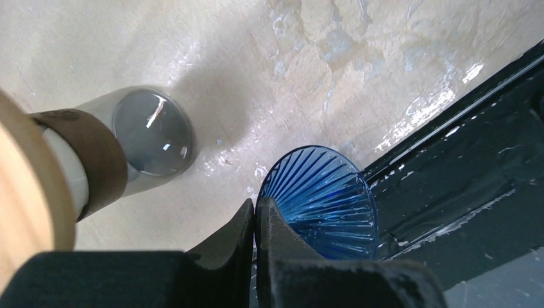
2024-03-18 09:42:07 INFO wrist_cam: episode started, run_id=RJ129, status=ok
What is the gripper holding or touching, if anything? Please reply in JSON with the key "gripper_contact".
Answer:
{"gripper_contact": "rim of a blue ribbed cone-shaped item"}
What's the 3D distance the spot at pixel <505, 180> to the spot at pixel <328, 210>?
Answer:
13.4 cm
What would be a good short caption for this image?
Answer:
Black gripper at a blue ribbed cone
I need the actual distance from the spot seen at <462, 193> to the blue dripper seen at <324, 202>, not the on-screen one.
Answer:
11.3 cm
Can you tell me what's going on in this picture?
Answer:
A black gripper is at the rim of a blue ribbed cone over a pale, mottled surface, with a clear container with a brown band to the left and a glossy black object to the right.
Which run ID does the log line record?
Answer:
The run ID in the log line is RJ129.
Say which is nearer to the lens: the spot at pixel <505, 180> or the spot at pixel <63, 74>.
Answer:
the spot at pixel <505, 180>
How far does the spot at pixel <464, 289> lie from the point of view of this shot?
Answer:
22.6 cm
